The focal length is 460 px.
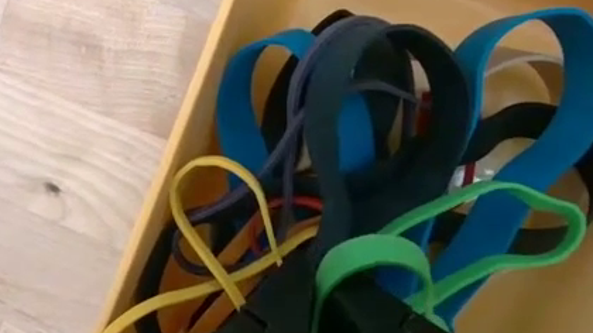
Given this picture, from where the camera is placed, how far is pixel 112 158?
6.58 inches

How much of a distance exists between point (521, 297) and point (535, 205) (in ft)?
0.179

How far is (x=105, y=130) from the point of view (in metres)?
0.167

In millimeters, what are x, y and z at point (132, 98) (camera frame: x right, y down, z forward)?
(-61, -25, 166)

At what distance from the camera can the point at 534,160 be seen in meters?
0.134

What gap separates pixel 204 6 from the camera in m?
0.165

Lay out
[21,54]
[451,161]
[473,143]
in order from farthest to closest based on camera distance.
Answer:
[21,54], [473,143], [451,161]

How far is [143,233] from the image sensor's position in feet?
0.383

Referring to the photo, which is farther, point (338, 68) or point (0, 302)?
point (0, 302)

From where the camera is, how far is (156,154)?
0.167m

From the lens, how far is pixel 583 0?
14.7cm

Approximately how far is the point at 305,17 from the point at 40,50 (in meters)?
0.099

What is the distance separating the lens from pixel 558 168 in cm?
13.1

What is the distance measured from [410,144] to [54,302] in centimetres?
14.4

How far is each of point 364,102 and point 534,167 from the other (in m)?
0.052

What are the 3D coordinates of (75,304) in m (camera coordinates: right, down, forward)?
(-0.086, 0.054, 0.169)

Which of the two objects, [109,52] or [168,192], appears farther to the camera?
[109,52]

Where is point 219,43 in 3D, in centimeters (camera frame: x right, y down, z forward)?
(-1.9, -3.1, 11.5)

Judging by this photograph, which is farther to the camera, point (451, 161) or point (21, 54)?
point (21, 54)

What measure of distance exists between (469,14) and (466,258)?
3.37 inches

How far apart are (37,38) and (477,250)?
16.6 cm

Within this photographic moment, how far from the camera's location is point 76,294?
16.9 centimetres

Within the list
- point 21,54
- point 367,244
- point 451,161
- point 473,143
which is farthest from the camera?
point 21,54
